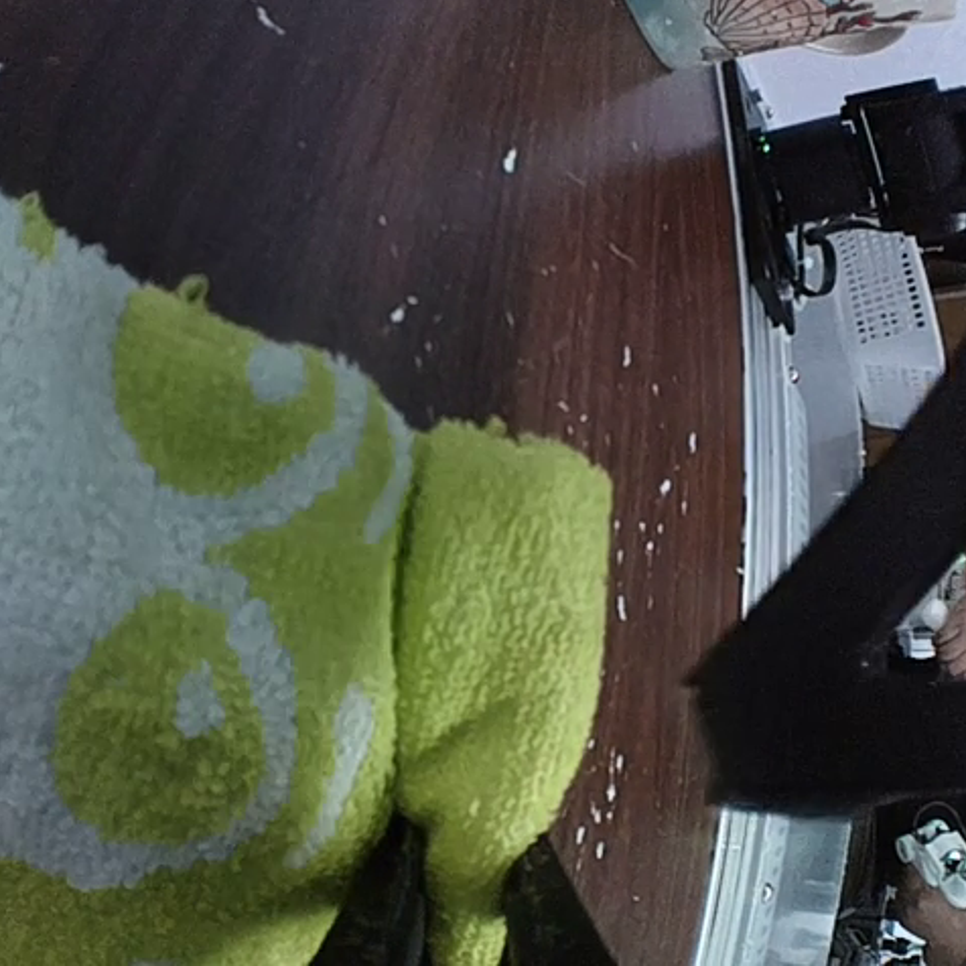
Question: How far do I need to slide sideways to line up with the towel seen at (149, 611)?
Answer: Left by 3 cm

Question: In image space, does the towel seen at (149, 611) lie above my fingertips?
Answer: Yes

